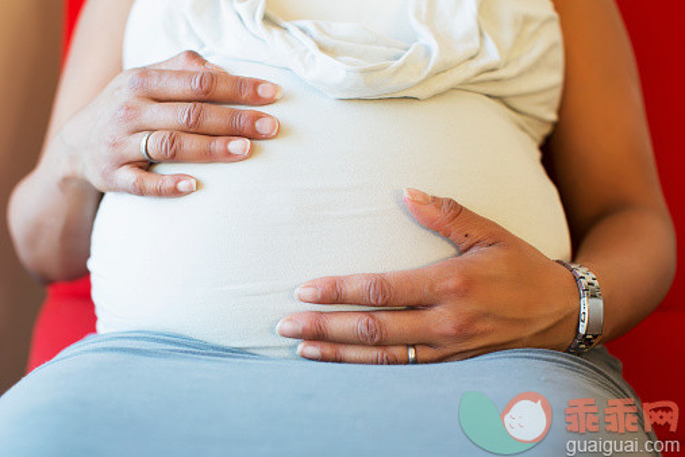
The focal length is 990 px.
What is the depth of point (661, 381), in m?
0.753
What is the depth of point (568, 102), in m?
0.755
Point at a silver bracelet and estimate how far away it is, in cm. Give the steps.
Location: (587, 308)
Edge pixels: (584, 267), (588, 349)
Apparent size = sqrt((588 - 584)**2 + (349 - 267)**2) = 82 px
True size ~ 5.2 cm
Distance from the camera = focal length * true size / apparent size = 990 * 5.2 / 82 = 62.8 cm
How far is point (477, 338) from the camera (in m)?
0.591
